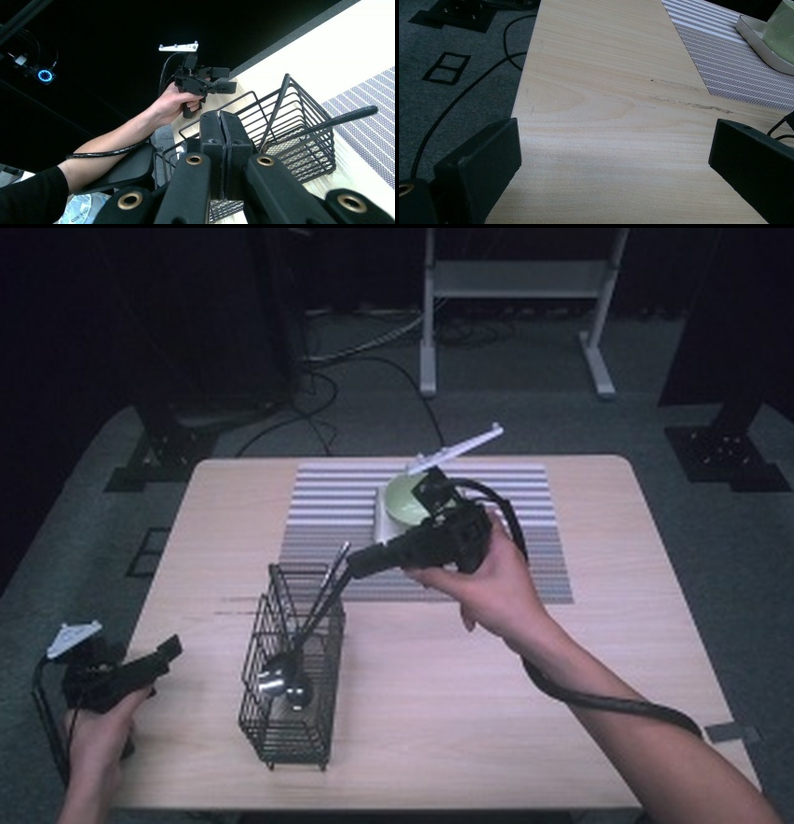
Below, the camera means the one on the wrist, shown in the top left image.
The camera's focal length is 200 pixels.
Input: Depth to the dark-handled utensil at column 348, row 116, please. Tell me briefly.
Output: Estimated at 7.0 inches.
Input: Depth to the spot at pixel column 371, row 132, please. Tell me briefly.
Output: Estimated at 11.5 inches.
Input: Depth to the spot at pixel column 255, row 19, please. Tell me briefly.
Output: Estimated at 42.3 inches.
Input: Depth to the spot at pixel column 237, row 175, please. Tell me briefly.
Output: Estimated at 3.2 inches.
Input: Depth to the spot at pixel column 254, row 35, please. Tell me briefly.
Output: Estimated at 45.0 inches.
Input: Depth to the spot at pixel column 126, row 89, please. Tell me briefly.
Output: Estimated at 48.5 inches.
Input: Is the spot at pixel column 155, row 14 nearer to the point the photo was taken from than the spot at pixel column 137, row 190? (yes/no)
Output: no
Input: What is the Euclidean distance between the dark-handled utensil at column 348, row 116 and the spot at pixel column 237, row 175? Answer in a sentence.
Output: That's roughly 6.1 inches.
